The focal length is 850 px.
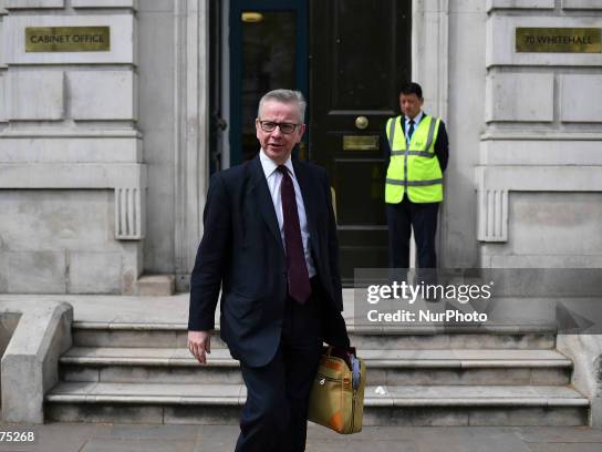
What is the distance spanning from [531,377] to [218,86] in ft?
14.6

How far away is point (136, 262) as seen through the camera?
26.9 ft

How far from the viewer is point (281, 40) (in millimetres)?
9209

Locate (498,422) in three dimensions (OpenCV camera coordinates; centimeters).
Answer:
(140, 139, 604)

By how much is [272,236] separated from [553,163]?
5029 millimetres

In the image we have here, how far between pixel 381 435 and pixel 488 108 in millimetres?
3791

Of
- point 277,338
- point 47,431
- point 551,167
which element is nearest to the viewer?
point 277,338

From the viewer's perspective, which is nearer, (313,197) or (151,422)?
(313,197)

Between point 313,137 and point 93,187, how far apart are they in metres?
2.33

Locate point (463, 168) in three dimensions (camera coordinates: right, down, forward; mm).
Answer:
(1602, -563, 8413)

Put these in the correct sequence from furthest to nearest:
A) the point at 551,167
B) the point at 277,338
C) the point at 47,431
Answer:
the point at 551,167 > the point at 47,431 > the point at 277,338

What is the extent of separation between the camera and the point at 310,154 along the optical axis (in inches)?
352

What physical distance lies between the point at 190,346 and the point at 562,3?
5.79m

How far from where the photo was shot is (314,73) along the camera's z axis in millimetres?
8877

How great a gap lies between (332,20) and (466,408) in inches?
178

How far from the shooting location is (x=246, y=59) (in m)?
9.24

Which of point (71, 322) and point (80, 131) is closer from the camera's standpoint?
point (71, 322)

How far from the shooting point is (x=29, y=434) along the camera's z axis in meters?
5.72

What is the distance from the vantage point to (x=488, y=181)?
817 centimetres

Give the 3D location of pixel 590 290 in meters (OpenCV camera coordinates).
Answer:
(2.82, 0.63, 8.32)

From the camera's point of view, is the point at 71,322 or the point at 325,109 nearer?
the point at 71,322

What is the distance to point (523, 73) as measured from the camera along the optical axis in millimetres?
8184

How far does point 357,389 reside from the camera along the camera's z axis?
3.96 m
